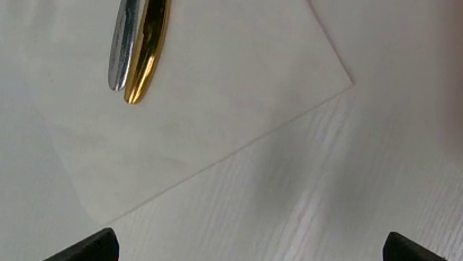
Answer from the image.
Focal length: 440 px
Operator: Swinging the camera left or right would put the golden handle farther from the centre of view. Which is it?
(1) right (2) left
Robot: 1
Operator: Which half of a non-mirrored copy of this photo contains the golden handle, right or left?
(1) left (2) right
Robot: 1
